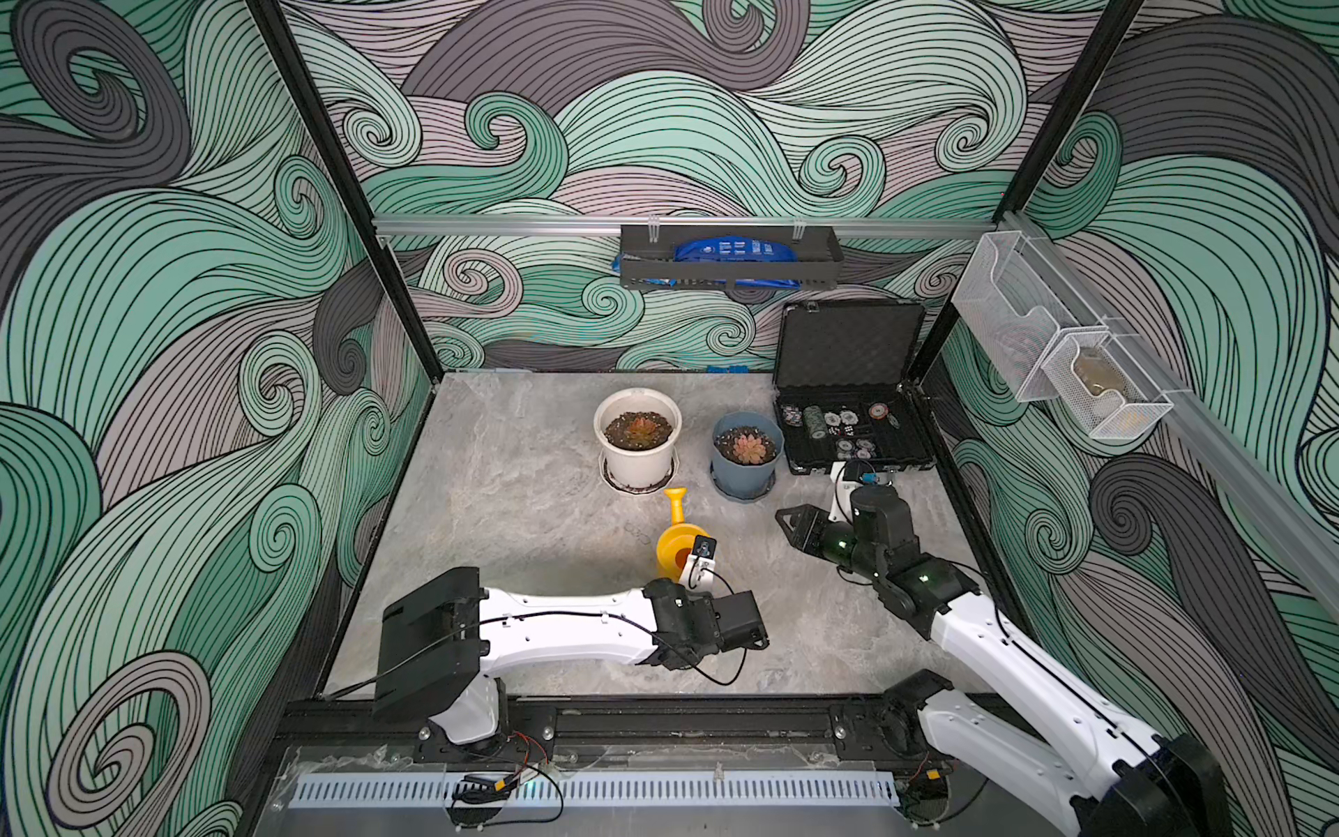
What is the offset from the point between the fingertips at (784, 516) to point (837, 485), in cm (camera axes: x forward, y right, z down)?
-9.0, 5.4, -6.3
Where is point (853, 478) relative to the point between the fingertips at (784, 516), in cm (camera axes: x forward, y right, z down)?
-9.6, 7.4, -7.3
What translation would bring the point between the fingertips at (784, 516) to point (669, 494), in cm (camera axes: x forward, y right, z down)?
7.0, -18.4, -2.4
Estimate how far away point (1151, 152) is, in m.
0.700
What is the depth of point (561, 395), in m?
1.189
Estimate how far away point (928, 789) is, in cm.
71.7
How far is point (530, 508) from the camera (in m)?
0.997
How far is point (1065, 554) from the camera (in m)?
0.836
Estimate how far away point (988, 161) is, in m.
0.898
